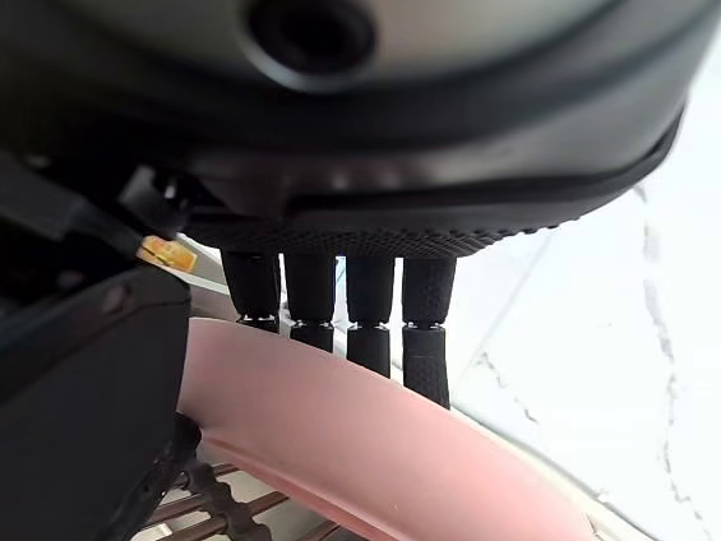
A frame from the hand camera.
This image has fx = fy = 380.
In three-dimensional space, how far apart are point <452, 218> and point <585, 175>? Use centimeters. 2.3cm
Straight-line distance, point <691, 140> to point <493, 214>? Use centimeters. 41.3cm
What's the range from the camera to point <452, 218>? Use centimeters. 7.4cm
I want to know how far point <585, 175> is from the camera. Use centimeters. 6.2cm
